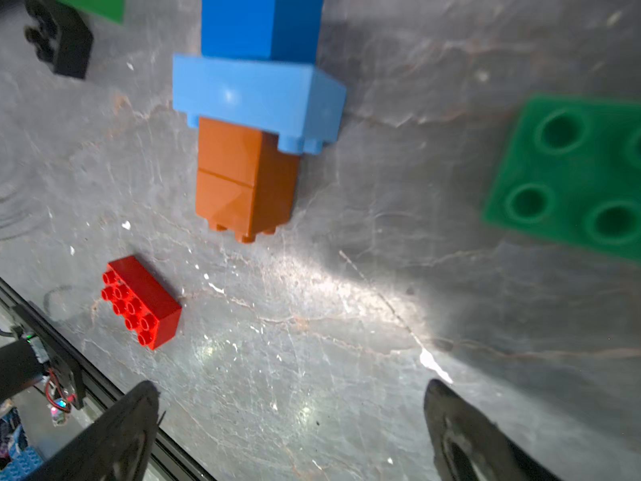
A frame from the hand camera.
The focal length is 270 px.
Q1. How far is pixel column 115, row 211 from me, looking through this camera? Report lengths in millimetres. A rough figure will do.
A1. approximately 198 mm

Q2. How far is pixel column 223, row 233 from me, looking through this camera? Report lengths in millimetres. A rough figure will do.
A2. approximately 154 mm

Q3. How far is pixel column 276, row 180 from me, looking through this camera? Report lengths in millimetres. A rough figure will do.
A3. approximately 110 mm

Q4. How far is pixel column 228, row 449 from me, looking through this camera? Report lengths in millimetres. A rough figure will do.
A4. approximately 202 mm

